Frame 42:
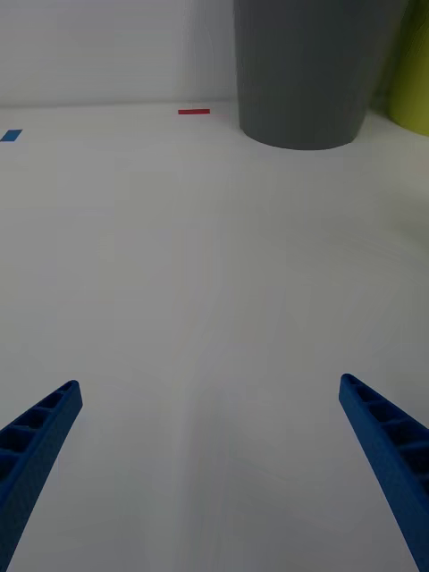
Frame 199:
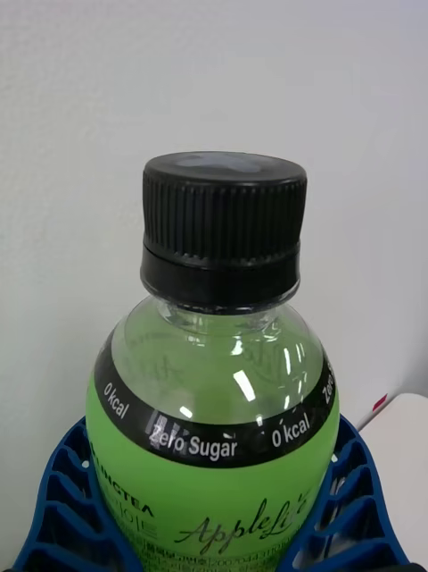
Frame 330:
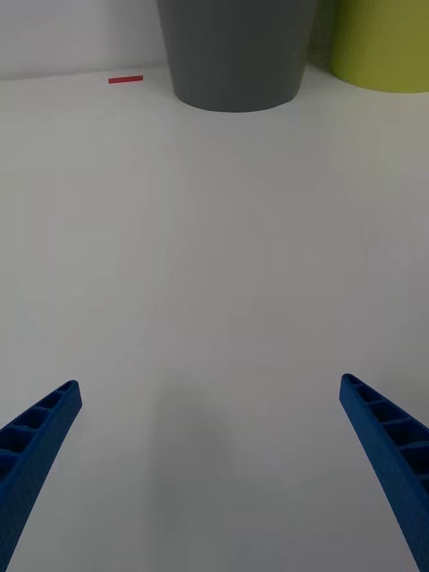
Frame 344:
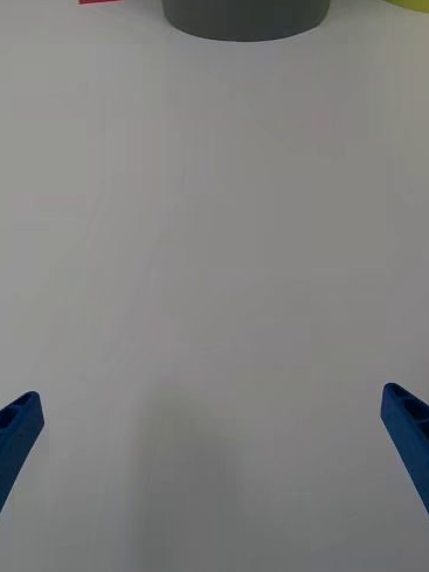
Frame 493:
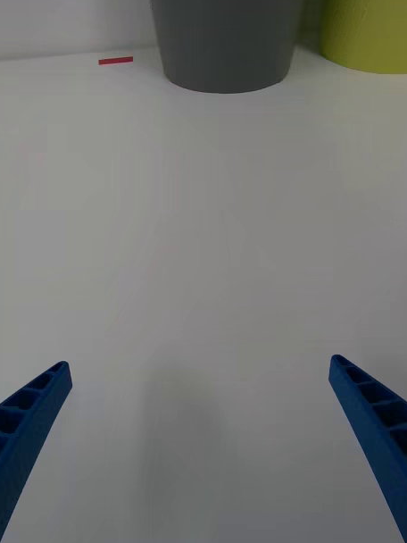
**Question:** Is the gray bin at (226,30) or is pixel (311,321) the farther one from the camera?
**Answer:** the gray bin at (226,30)

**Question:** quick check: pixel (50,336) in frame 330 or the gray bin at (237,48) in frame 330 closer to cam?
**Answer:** pixel (50,336) in frame 330

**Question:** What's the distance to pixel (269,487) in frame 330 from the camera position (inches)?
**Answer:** about 5.6 in

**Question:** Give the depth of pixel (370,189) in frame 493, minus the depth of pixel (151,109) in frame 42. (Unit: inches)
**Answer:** -9.7 in

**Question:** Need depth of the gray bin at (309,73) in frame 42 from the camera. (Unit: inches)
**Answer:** about 13.8 in

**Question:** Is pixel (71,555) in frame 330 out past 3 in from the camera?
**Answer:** yes

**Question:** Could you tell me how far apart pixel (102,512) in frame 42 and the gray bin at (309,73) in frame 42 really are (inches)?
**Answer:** about 15.7 in

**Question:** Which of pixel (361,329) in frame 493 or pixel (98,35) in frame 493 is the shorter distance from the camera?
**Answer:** pixel (361,329) in frame 493

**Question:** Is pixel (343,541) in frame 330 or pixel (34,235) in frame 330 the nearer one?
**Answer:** pixel (343,541) in frame 330

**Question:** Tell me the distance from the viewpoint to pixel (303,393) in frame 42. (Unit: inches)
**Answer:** about 7.6 in

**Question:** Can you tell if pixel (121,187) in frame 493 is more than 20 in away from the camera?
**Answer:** no

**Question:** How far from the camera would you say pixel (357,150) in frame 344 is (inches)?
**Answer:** about 10.8 in

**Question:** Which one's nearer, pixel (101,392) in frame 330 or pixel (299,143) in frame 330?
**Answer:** pixel (101,392) in frame 330

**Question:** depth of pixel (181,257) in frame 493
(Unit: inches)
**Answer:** about 8.8 in

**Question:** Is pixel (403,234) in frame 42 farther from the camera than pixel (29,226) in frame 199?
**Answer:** yes

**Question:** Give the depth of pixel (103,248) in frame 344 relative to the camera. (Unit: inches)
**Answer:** about 9.0 in

